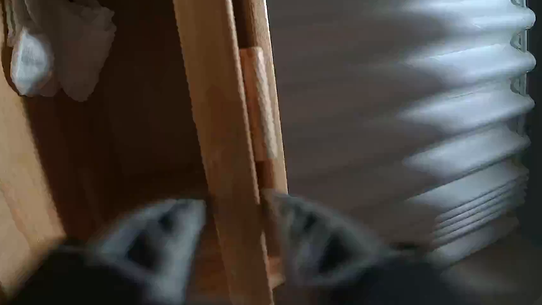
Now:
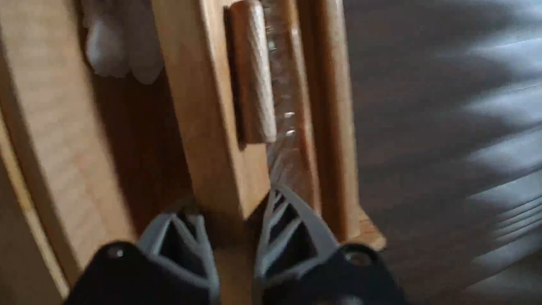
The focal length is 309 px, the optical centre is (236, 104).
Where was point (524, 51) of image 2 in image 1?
[459, 61]
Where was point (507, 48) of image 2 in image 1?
[442, 59]
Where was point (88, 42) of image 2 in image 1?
[13, 62]
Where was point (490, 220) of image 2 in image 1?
[429, 221]
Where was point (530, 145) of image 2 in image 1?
[466, 149]
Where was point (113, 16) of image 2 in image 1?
[41, 34]
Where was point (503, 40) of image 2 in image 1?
[437, 51]
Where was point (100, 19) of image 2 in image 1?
[27, 38]
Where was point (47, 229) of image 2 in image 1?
out of view
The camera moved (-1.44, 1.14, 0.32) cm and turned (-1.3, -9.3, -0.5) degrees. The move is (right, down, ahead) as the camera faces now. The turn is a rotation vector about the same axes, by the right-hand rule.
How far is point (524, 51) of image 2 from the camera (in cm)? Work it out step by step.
Match in image 1: (459, 61)
Lens distortion: too large to triangulate
Estimated depth ≈ 112.2 cm
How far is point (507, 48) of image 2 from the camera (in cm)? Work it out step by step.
Match in image 1: (442, 59)
Lens distortion: too large to triangulate
Estimated depth ≈ 111.7 cm
